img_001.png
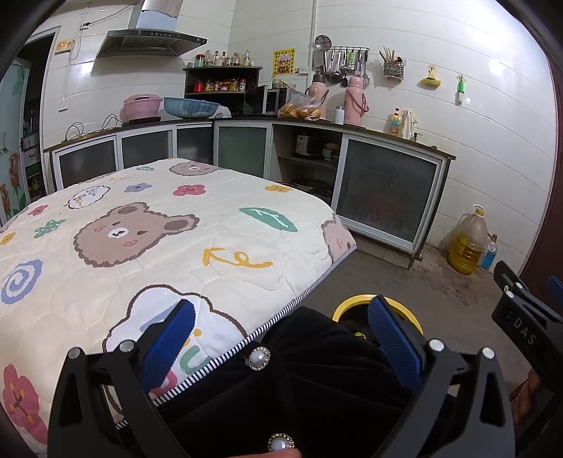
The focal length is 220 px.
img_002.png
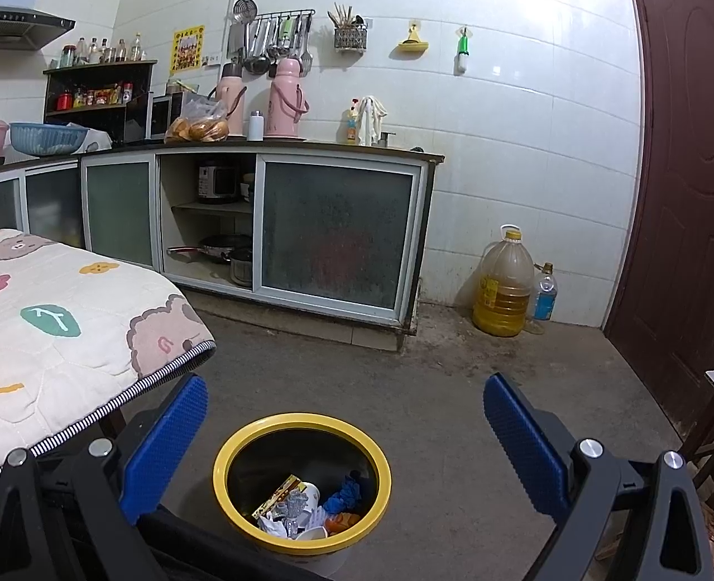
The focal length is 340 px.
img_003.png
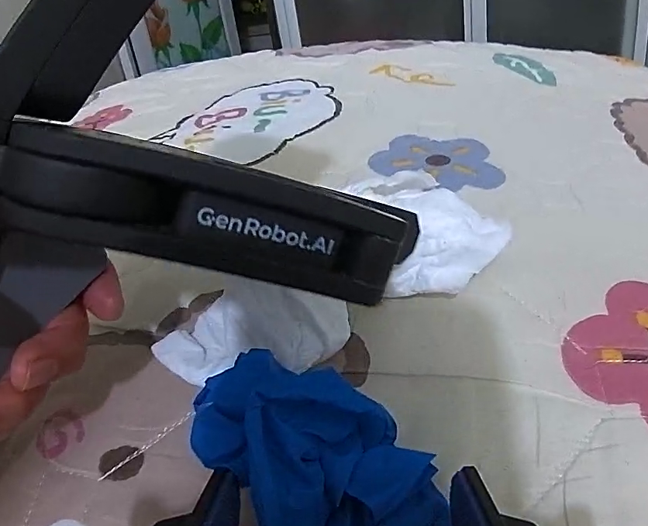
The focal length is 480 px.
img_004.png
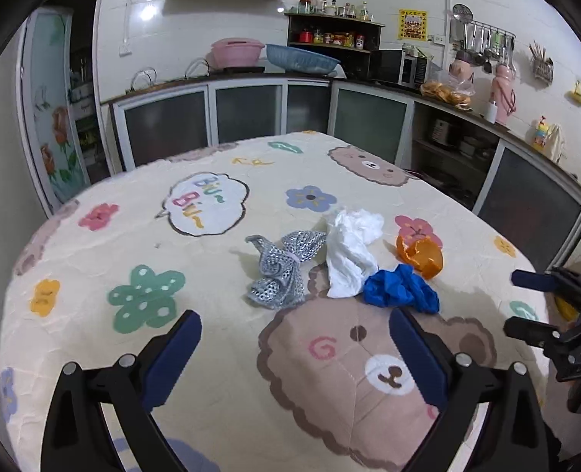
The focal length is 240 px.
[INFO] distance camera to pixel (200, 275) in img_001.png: 22.4cm
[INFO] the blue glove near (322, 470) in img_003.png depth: 11.1cm
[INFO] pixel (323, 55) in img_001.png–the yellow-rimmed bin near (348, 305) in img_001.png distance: 197.4cm
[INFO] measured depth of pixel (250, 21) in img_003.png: 245.6cm
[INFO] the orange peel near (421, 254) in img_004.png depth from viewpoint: 25.1cm
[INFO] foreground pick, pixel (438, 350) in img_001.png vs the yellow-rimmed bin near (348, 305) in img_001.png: pixel (438, 350) in img_001.png
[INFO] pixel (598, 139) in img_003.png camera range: 29.9cm
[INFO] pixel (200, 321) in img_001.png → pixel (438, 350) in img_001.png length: 18.3cm
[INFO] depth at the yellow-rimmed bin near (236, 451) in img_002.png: 48.7cm
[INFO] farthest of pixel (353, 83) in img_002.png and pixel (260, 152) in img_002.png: pixel (353, 83) in img_002.png
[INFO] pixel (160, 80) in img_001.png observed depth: 144.2cm
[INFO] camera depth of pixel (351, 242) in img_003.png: 9.6cm
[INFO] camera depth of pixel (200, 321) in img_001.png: 17.8cm
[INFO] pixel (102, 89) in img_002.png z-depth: 154.6cm
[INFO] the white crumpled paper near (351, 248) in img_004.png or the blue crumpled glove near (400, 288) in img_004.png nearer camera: the blue crumpled glove
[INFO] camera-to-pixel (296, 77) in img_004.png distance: 123.1cm
